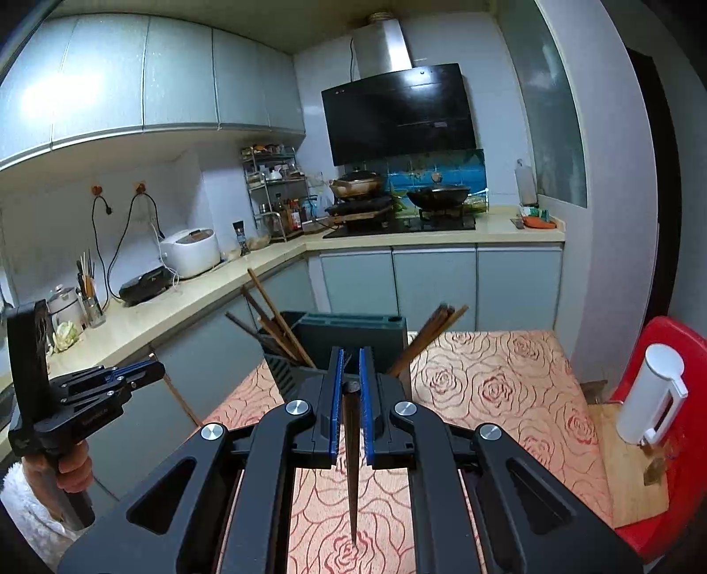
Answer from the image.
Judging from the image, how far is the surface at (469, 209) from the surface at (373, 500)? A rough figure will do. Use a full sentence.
Measured point to point, the surface at (469, 209) and the surface at (373, 500) are 1.5 m apart.
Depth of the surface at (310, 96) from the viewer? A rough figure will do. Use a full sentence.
The camera is separated from the surface at (310, 96) by 1.5 m.
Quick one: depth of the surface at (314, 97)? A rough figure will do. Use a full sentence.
The z-distance from the camera to the surface at (314, 97) is 1.5 m.
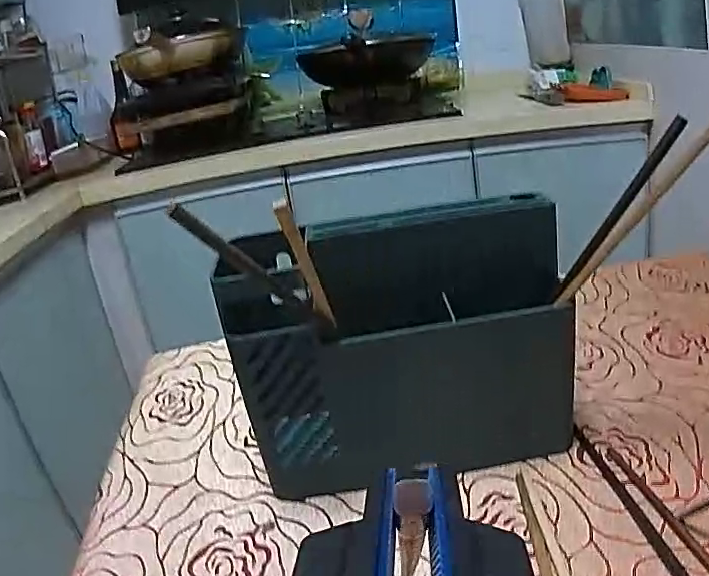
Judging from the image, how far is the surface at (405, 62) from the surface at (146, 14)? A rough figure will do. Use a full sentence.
Measured point to point, the surface at (405, 62) and the surface at (146, 14) are 0.8 m apart.
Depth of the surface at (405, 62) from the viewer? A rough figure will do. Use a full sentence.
The camera is separated from the surface at (405, 62) by 1.3 m.
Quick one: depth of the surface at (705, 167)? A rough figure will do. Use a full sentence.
The z-distance from the camera to the surface at (705, 167) is 1.0 m.
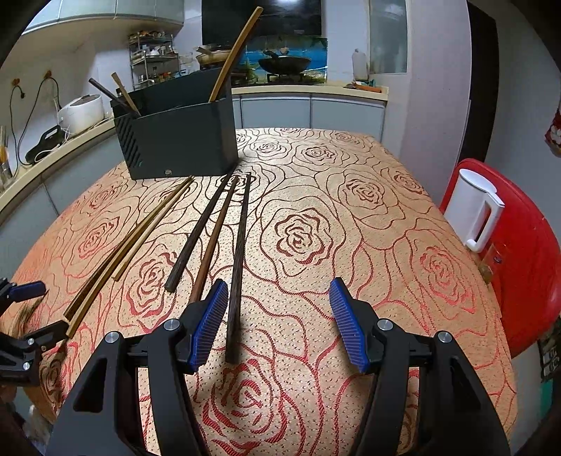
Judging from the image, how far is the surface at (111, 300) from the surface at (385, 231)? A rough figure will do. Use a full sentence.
Measured point to point, the surface at (111, 300) and the surface at (385, 231) are 0.3 m apart.
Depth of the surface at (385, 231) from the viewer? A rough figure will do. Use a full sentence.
The camera is separated from the surface at (385, 231) by 0.2 m.
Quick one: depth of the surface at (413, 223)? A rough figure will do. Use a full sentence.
The z-distance from the camera to the surface at (413, 223) is 0.2 m.
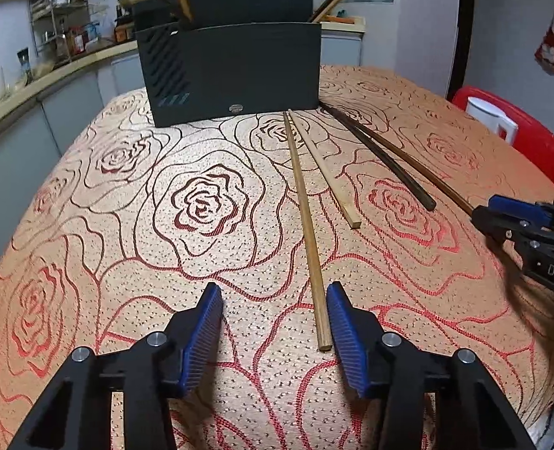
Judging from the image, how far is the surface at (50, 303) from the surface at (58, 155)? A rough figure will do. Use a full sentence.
Measured point to point, the surface at (50, 303) and the surface at (58, 155) are 0.8 m apart.
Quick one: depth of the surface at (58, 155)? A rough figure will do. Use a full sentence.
The z-distance from the camera to the surface at (58, 155) is 0.6 m.
